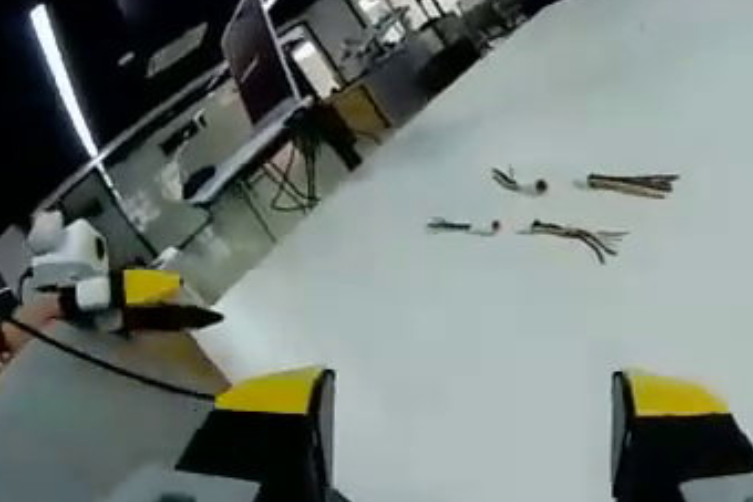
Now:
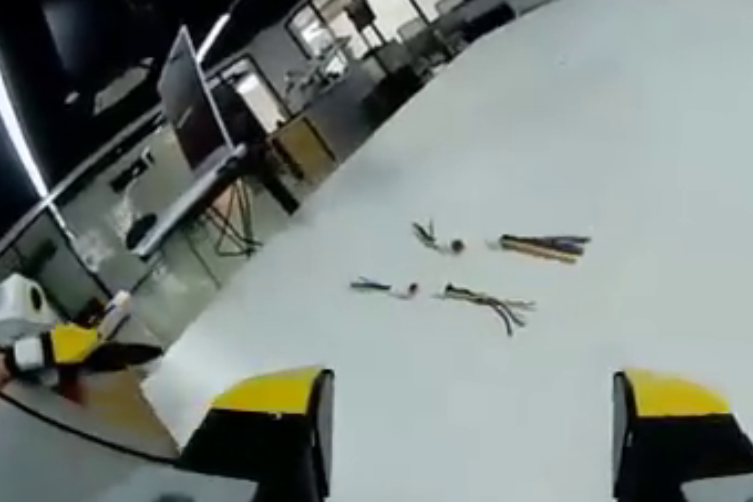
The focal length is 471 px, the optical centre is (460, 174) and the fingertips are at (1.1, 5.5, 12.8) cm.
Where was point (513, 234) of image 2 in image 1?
[599, 174]
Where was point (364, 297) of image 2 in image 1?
[440, 236]
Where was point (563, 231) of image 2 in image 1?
[650, 172]
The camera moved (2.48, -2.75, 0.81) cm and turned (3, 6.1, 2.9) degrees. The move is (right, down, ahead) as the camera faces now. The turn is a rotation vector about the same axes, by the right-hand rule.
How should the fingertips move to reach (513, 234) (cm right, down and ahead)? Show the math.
Match in image 1: (599, 174)
Lens distortion: small
Without the rotation = (599, 174) rotated by (-3, -6.1, -2.9) degrees = (547, 193)
Disparity in y = 193 - 234 = -41 px
Pixels from centre = 193 - 174 = 19 px
Depth = (focal length * move down - pixels from centre * move ahead) / disparity = (471 * (-2.75) - 19 * 0.81) / (-41) = (-1295.25 - 15.39) / (-41) = -1310.64 / (-41) = 32.0 cm
Right of the camera = (x - centre x) * depth / focal length = (513 - 460) * 32.0 / 471 = 3.6 cm
Down from the camera = (y - centre y) * depth / focal length = (234 - 174) * 32.0 / 471 = 4.1 cm
From the fingertips = (right, down, depth) - fingertips = (3.6, 4.1, 32.0) - (1.1, 5.5, 12.8) = (2.5, -1.4, 19.2) cm
If I closed now, would that point be between the fingertips? no
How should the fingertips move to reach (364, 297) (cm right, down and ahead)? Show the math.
Match in image 1: (440, 236)
Lens distortion: too large to triangulate
Estimated depth ≈ 37.6 cm
Right of the camera ≈ -8.0 cm
Down from the camera ≈ 10.2 cm
From the fingertips = (right, down, depth) - fingertips = (-8.0, 10.2, 37.6) - (1.1, 5.5, 12.8) = (-9.1, 4.7, 24.8) cm
If I closed now, would that point be between the fingertips? no
